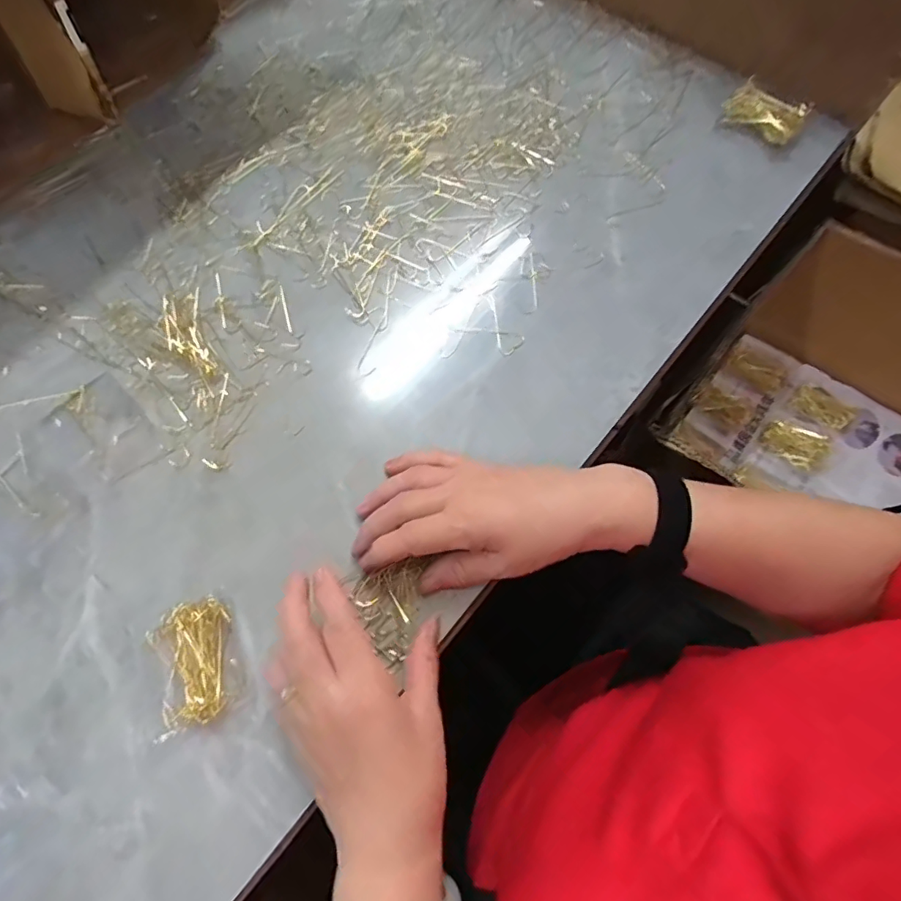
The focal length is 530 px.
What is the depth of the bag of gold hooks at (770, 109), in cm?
47.2
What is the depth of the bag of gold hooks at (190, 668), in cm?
32.9
